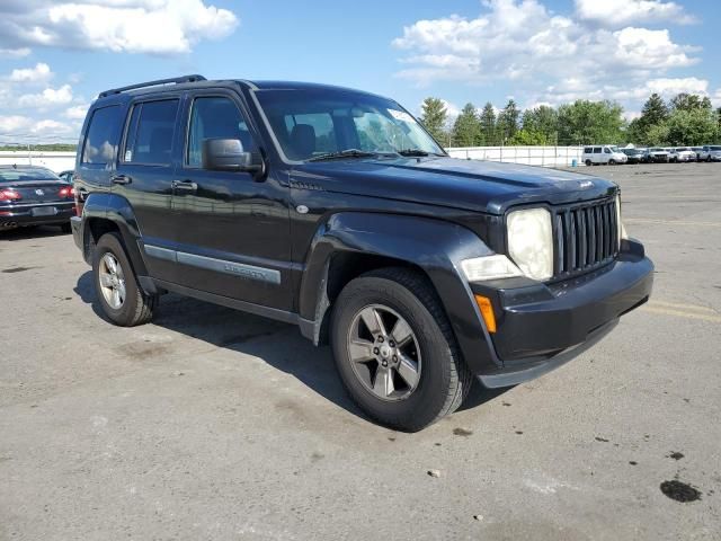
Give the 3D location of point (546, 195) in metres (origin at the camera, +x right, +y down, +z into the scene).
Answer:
(0.94, -0.38, 3.16)

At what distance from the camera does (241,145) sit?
3986 millimetres

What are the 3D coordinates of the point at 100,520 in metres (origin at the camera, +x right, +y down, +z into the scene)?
(-1.11, 1.07, 2.69)

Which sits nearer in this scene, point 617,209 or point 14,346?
point 617,209

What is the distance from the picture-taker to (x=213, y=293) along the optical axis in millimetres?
4527

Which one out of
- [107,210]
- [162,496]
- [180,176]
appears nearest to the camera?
[162,496]

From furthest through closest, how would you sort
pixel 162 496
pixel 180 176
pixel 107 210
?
pixel 107 210
pixel 180 176
pixel 162 496

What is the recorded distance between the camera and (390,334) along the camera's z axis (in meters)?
3.35

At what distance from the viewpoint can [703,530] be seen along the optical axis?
2.49 meters

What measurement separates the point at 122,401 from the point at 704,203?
51.5ft

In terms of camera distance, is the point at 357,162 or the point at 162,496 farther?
the point at 357,162

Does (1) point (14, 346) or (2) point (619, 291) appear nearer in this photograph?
(2) point (619, 291)

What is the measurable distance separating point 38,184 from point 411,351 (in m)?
11.1

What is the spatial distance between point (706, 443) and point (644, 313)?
252 centimetres

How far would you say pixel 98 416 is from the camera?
12.3 feet

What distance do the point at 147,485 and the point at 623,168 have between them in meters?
48.4

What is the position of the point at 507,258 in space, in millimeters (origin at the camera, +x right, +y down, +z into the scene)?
(700, -56, 2980)

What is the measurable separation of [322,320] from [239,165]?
1.08 meters

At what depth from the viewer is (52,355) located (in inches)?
194

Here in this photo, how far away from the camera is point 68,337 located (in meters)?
5.41

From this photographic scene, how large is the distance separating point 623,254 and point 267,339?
2786 millimetres

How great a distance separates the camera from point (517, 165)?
410 centimetres

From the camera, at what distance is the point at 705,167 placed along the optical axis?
1626 inches
